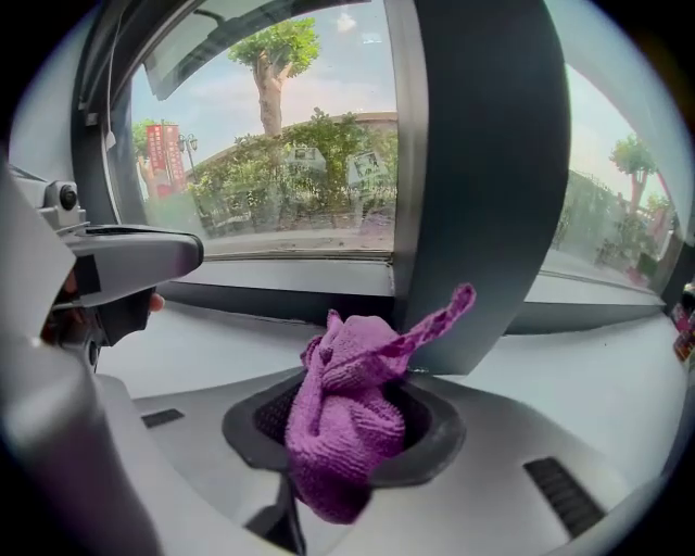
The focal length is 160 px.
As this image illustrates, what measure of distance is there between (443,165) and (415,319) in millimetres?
77

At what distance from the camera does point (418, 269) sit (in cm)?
7.3

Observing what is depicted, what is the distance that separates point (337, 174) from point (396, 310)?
16.5 centimetres

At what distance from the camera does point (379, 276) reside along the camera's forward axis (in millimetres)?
171

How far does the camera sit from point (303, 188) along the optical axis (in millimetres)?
189

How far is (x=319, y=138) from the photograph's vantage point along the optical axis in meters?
0.152

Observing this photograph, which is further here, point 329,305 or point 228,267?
point 228,267

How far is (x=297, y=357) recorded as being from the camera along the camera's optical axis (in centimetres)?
15.1

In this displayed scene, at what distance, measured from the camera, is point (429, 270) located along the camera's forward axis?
73 mm

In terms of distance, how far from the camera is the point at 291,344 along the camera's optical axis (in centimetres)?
16.3

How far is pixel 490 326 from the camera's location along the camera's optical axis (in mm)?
81

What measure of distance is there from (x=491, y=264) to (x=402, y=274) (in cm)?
5.4

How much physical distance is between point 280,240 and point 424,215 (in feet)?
0.726

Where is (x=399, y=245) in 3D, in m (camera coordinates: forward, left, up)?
(0.131, -0.042, 0.030)

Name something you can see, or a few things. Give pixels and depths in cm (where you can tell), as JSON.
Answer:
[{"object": "cloth", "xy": [349, 425]}, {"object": "post", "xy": [478, 184], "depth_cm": 4.8}]

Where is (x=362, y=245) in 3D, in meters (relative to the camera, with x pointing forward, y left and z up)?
(0.213, -0.019, 0.048)

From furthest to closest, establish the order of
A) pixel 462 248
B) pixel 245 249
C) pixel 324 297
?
pixel 245 249, pixel 324 297, pixel 462 248

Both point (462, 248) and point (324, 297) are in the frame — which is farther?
point (324, 297)
